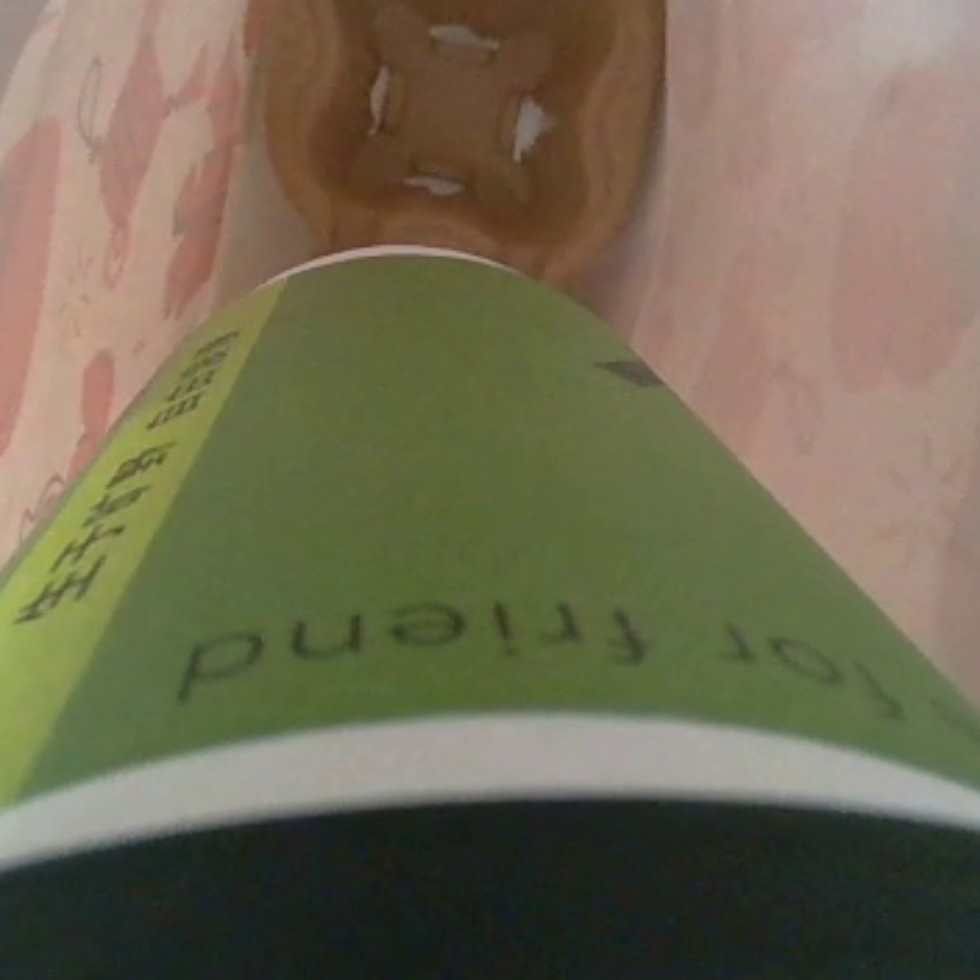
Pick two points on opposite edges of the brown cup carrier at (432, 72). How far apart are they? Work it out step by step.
True span ≈ 11.1 cm
Endpoints: (265, 50), (651, 101)
Apparent span = √((651 - 265)² + (101 - 50)²) = 389 px
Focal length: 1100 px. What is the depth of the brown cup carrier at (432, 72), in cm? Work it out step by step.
Distance from the camera = focal length × true span / apparent span = 1100 × 11.1 / 389 = 31.4 cm
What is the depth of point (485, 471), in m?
0.071
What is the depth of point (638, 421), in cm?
8.4
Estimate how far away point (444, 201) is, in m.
0.331
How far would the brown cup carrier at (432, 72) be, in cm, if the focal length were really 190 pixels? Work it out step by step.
Distance from the camera = focal length × true span / apparent span = 190 × 11.1 / 389 = 5.4 cm
